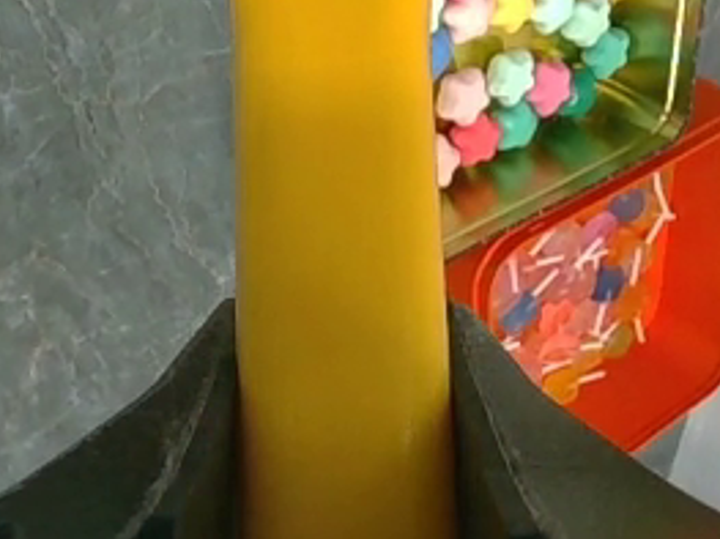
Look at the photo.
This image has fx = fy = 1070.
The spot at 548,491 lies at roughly 3 inches from the camera.
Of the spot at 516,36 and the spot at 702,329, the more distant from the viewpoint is the spot at 702,329.
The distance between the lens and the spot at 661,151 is 18 inches.
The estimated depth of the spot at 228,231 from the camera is 16 inches.
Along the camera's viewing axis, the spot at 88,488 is 3 inches out.
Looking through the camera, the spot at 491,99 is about 17 inches away.
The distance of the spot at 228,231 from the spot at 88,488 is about 13 inches.
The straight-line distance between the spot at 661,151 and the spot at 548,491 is 16 inches.
